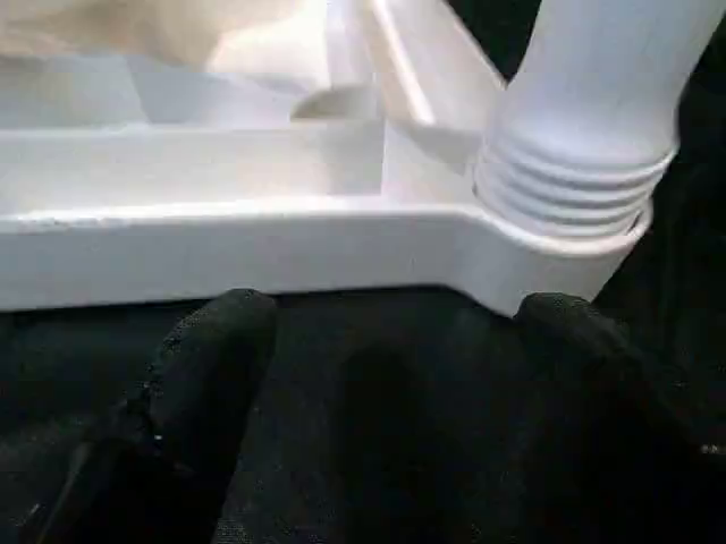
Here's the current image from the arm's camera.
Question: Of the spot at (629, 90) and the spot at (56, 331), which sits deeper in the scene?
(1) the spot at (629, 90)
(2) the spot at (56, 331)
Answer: (2)

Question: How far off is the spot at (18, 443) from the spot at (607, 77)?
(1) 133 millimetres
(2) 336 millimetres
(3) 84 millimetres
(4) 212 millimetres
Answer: (4)

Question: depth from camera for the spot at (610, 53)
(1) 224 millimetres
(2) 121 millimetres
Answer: (2)

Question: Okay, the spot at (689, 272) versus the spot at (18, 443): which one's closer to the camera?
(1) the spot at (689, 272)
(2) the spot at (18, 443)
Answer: (2)

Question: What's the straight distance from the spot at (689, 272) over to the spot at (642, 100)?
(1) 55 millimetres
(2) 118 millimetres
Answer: (2)

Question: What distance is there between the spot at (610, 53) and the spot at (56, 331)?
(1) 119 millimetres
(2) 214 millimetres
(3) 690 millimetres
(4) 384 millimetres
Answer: (2)

